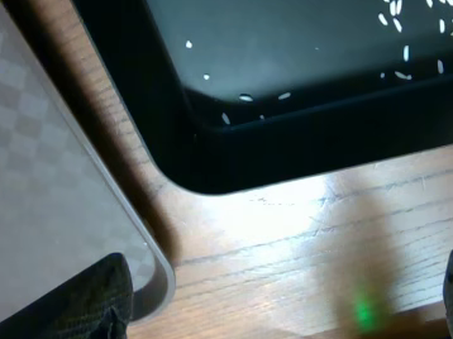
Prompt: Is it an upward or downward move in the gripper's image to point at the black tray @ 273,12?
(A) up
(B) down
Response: (A) up

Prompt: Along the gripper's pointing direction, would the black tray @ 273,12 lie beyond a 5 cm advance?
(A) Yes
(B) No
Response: (A) Yes

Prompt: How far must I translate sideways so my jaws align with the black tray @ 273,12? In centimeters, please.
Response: left by 0.3 cm

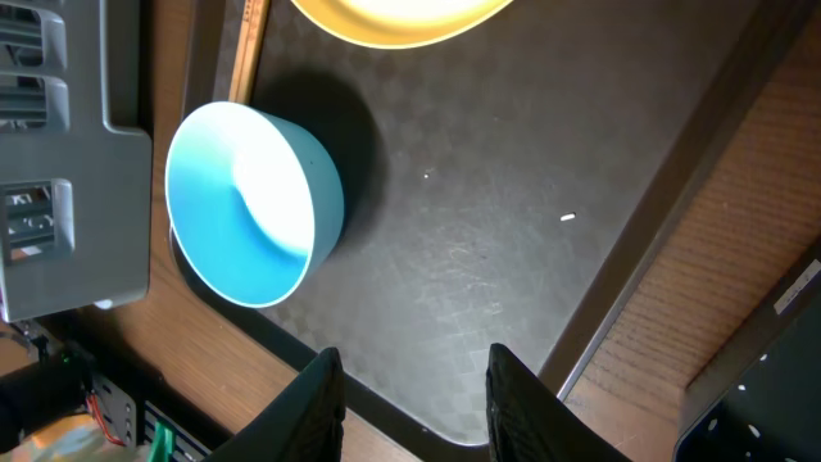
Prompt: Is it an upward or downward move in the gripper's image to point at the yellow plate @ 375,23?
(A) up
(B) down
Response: (A) up

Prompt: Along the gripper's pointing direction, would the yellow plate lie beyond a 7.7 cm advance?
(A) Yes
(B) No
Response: (A) Yes

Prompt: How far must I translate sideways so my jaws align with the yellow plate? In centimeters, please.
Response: left by 1.8 cm

